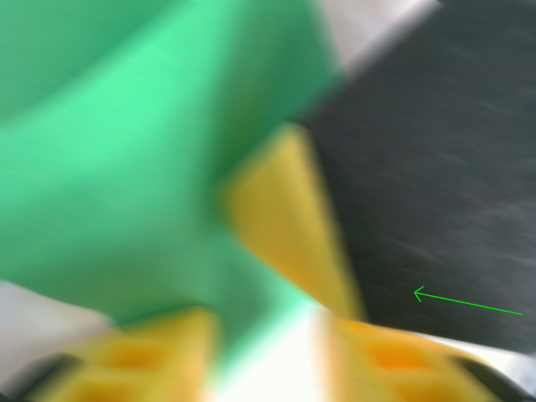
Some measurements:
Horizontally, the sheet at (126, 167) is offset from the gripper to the left.
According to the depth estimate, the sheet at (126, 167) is 7.8 cm from the camera.
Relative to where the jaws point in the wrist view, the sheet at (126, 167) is 4.5 cm up.
